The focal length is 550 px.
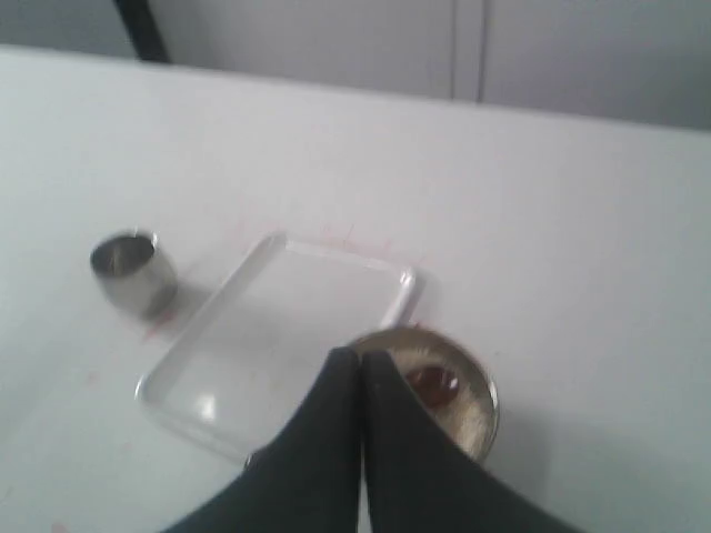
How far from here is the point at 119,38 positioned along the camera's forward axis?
1.426 meters

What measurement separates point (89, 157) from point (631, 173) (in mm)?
777

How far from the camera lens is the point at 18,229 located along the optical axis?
28.60 inches

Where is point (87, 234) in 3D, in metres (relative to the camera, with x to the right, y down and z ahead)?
(-0.342, -0.005, 0.708)

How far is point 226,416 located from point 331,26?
3.259ft

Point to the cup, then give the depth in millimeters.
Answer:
(134, 270), 554 millimeters

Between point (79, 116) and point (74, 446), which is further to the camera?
point (79, 116)

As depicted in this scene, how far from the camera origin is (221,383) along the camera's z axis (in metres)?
0.526

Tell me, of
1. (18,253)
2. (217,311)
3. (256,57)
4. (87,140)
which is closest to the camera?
(217,311)

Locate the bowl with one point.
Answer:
(480,391)

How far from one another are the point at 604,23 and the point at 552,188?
1.607 ft

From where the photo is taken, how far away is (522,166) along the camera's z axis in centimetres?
74.6

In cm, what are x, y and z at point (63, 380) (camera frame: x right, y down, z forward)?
(-28.4, 13.8, 54.1)

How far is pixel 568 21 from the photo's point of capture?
1034 mm

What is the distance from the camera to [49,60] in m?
1.125

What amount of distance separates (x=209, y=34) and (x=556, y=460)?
4.198ft

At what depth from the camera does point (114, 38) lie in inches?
56.30

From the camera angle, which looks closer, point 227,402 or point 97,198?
point 227,402

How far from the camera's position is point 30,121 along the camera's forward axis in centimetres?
94.3

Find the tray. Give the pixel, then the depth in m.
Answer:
[272,339], 0.561 m
